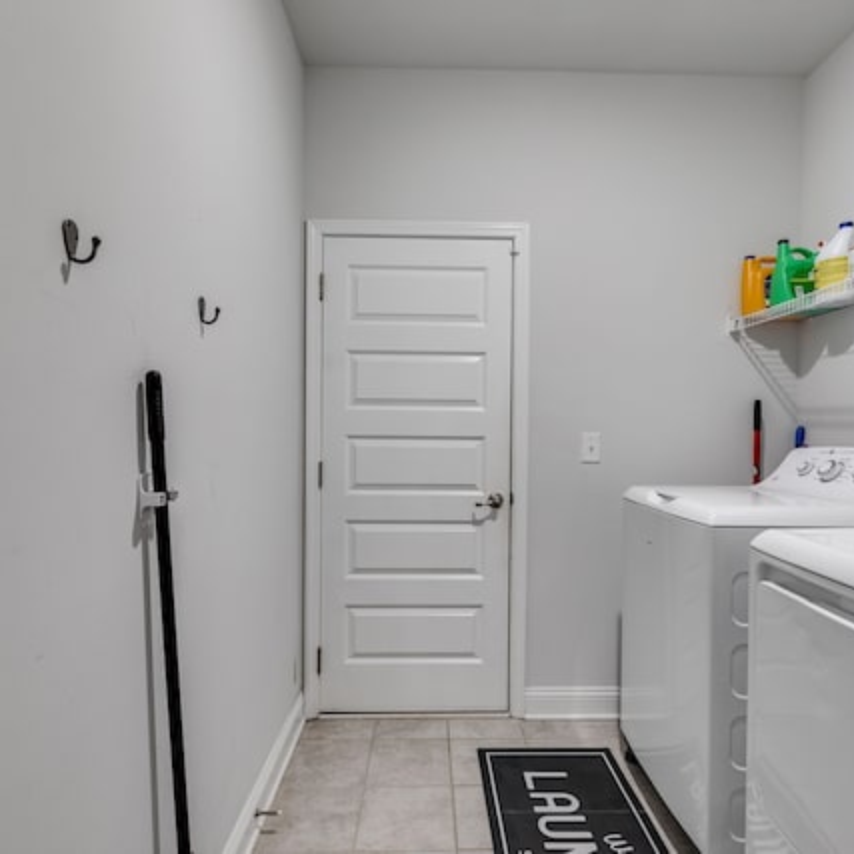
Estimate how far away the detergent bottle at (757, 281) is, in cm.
247.3
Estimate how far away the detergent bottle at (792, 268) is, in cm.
230.3
